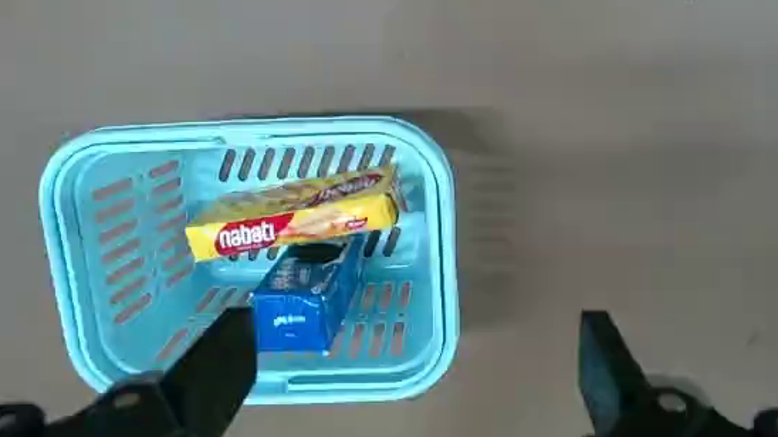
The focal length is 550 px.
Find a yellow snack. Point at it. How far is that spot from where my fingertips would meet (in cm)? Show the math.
Where the fingertips would meet: at (420, 318), depth ≈ 15.6 cm
Yellow snack: at (307, 210), depth ≈ 51.3 cm
Ahead = object depth − fingertip depth = 51.3 − 15.6 = 35.7 cm
Right of the fingertips ≈ -12.4 cm
Down from the fingertips ≈ 1.5 cm
Distance = √(ahead² + right² + down²) = √(35.7² + (-12.4)² + 1.5²) = 37.8 cm
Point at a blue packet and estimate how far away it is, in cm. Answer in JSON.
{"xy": [300, 301], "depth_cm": 44.2}
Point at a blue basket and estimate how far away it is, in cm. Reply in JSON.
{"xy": [124, 187], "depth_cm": 49.7}
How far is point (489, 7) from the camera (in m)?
0.565
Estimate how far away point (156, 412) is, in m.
0.093
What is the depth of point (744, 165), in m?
0.592
